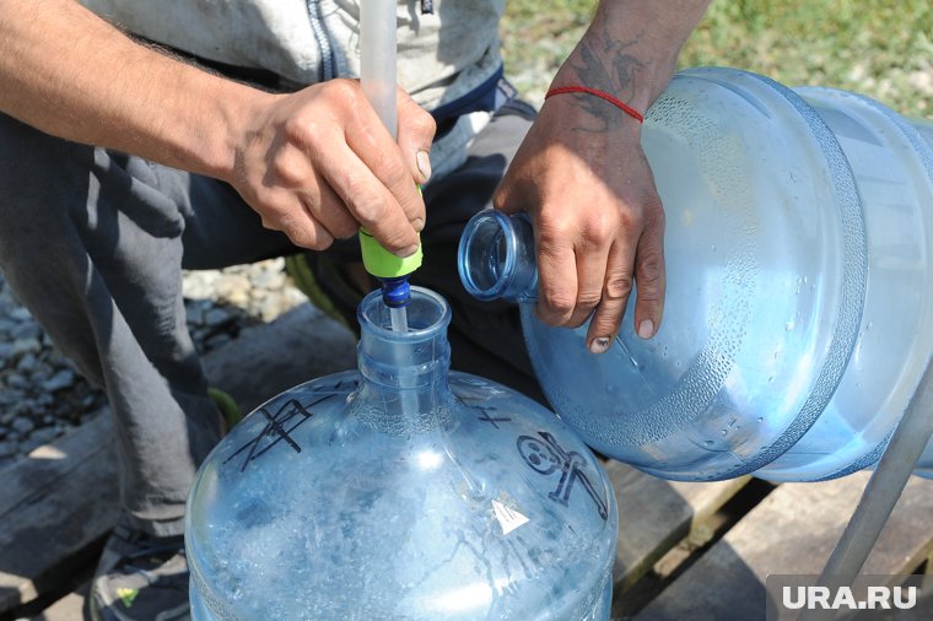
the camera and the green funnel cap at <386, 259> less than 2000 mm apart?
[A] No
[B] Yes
B
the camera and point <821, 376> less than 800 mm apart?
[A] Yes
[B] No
B
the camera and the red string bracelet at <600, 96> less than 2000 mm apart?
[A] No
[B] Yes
B
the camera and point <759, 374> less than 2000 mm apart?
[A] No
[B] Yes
B
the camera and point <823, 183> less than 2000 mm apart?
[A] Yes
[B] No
A
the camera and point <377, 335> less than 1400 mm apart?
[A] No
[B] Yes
B
